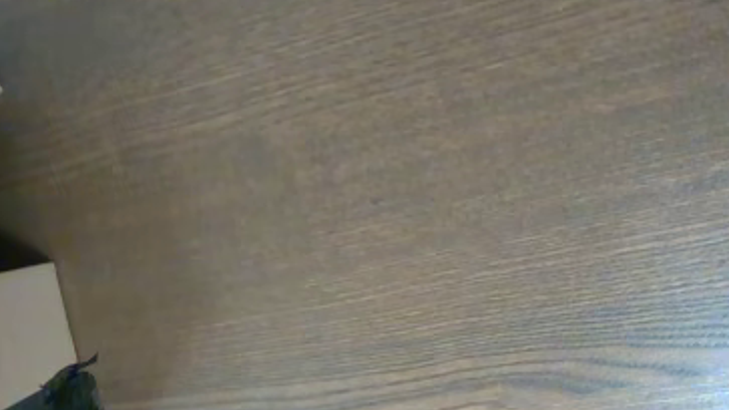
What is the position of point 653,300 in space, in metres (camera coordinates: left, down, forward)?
(-0.141, 0.047, 0.308)

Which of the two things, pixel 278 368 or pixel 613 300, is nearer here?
pixel 613 300

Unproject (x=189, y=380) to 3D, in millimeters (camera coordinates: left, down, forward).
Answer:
(98, 100, 389)

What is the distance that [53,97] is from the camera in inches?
15.74

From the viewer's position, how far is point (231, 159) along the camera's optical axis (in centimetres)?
36.9

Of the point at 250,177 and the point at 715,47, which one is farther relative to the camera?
the point at 250,177

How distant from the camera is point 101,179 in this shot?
1.295 ft

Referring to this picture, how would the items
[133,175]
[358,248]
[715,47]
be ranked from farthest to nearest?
[133,175] > [358,248] > [715,47]

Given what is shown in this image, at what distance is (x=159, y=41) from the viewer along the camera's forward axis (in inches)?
14.79

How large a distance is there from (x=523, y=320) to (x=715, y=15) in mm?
175

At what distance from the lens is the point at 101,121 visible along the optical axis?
0.391 metres

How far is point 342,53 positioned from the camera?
1.129ft

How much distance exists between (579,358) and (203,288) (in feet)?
0.683

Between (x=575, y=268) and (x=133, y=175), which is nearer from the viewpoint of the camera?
(x=575, y=268)

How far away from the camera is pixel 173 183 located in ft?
1.250

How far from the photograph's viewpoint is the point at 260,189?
1.197 feet

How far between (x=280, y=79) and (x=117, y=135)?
10.6 centimetres

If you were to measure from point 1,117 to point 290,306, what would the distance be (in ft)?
0.703

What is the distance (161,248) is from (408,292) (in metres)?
0.146

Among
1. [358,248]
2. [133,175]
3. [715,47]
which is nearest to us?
[715,47]

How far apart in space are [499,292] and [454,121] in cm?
9.0

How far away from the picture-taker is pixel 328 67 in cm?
34.7

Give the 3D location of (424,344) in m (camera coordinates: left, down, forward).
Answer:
(-0.032, 0.073, 0.345)
